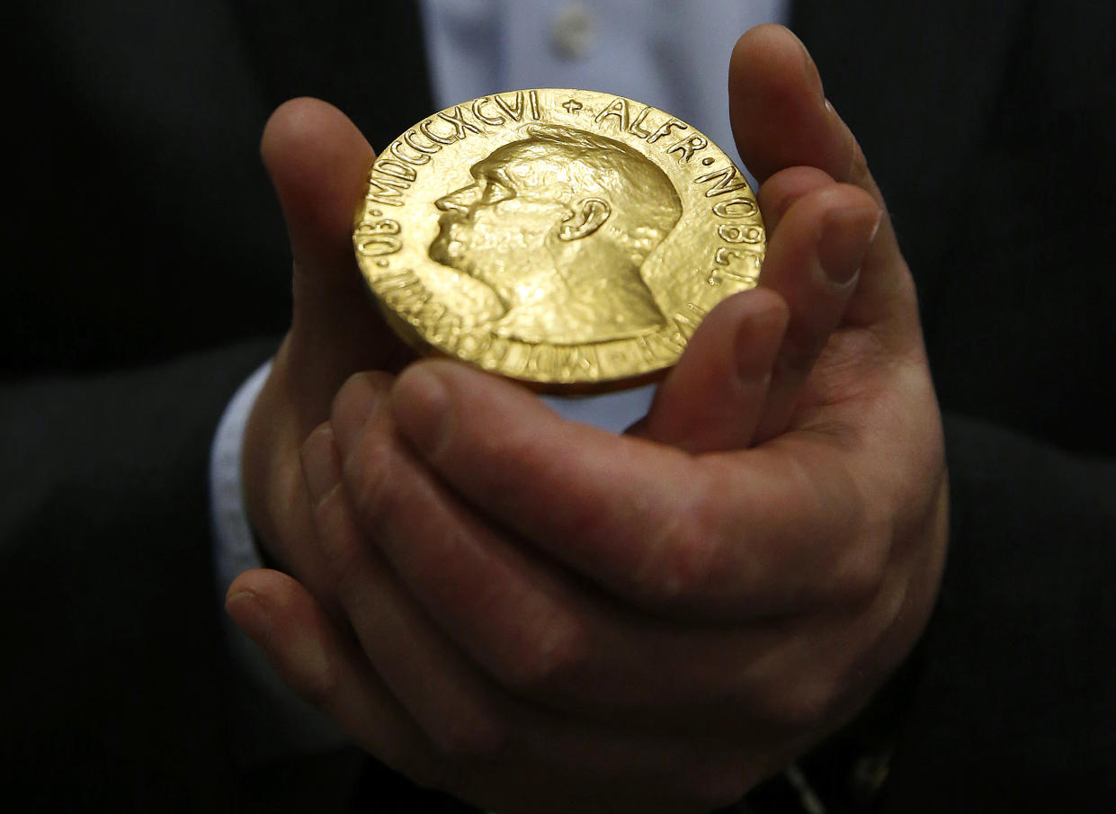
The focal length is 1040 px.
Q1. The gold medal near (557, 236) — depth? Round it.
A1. 7 inches.

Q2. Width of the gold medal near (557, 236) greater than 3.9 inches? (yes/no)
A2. No.

